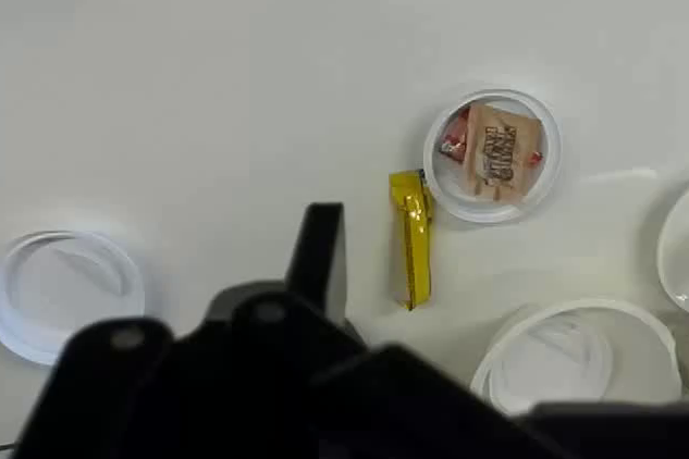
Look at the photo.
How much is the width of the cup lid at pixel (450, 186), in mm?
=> I'd put it at 91 mm.
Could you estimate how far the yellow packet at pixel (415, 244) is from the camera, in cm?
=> The yellow packet at pixel (415, 244) sits about 52.3 cm away.
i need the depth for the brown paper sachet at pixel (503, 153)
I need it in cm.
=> 50.9 cm, roughly.
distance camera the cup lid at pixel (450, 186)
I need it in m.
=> Estimated at 0.533 m.
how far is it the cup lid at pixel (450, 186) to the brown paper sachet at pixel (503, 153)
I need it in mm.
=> That's roughly 47 mm.
